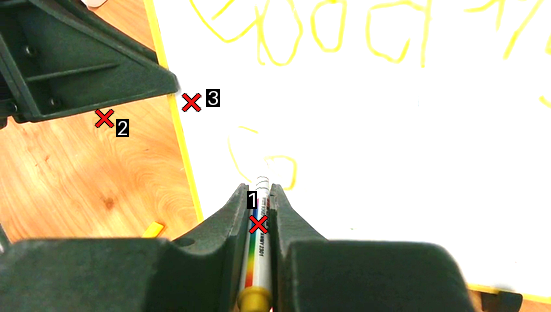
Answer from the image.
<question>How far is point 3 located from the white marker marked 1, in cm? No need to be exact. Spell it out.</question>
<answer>eleven centimetres</answer>
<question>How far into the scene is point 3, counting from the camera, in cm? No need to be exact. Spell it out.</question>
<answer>nineteen centimetres</answer>
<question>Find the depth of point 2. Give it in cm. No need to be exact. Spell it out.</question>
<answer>thirty-eight centimetres</answer>
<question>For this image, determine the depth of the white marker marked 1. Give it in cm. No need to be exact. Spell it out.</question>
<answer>eleven centimetres</answer>
